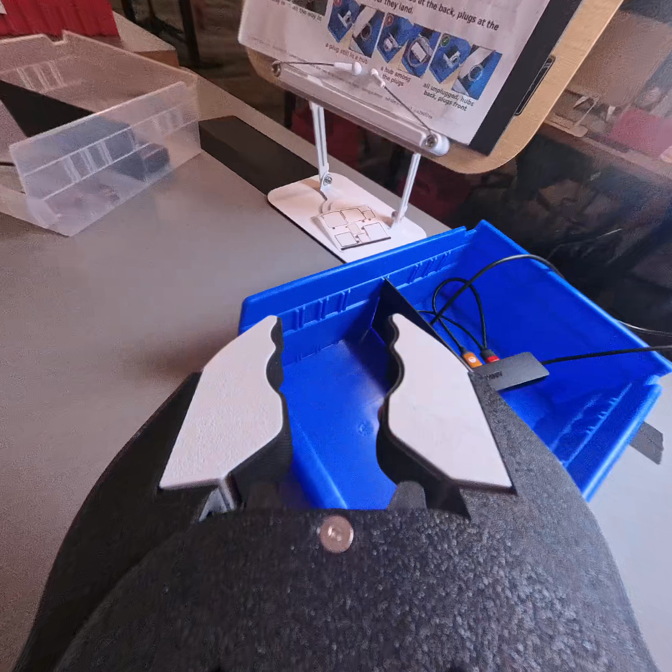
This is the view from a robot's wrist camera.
Could you work out the distance between pixel (404, 431) and the black divider at pixel (400, 301) in centimetres?
=> 20.5 centimeters.
I'd like the distance from the camera to the blue bin at pixel (567, 316). Answer in centimetres.
=> 27.9 centimeters.
need distance the flat black hub at pixel (516, 371) to the blue bin at pixel (567, 316)
Answer in centimetres.
=> 7.3 centimeters.
